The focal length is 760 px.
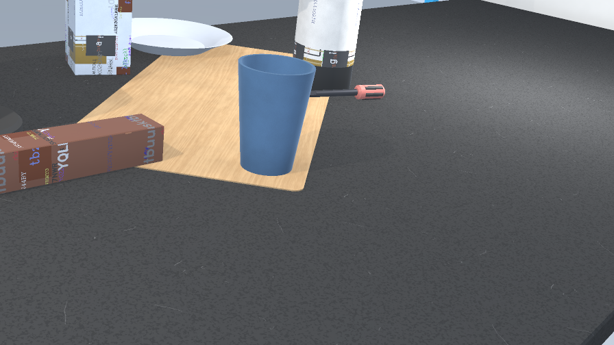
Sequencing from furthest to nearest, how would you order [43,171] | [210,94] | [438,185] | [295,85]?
[210,94] > [438,185] > [295,85] > [43,171]

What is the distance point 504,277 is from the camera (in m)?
0.64

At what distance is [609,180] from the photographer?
0.89 m

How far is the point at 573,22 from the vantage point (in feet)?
6.38

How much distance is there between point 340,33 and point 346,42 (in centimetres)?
1.6

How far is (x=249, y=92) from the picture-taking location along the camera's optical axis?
739mm

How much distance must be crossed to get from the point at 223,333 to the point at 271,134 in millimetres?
279

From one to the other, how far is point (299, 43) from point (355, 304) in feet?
1.86

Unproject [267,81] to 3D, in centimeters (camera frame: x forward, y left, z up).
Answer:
(72.5, 3.8, 8.7)

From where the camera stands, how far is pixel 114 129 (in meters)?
0.73

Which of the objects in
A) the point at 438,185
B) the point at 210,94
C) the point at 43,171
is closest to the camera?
the point at 43,171

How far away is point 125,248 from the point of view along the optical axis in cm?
60.5

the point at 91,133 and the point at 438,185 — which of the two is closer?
the point at 91,133

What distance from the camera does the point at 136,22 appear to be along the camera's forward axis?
4.147 ft

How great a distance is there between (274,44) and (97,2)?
39.3 cm

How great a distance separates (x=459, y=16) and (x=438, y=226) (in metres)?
1.21

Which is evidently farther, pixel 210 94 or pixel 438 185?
pixel 210 94

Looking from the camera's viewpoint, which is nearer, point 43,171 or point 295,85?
point 43,171

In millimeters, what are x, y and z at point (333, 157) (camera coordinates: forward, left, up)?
(848, -29, 16)

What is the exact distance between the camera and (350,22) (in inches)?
40.90

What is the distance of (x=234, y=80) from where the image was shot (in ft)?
3.55

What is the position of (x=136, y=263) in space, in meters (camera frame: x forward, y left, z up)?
(0.586, 0.132, -0.071)

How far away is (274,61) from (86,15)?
33.5 cm
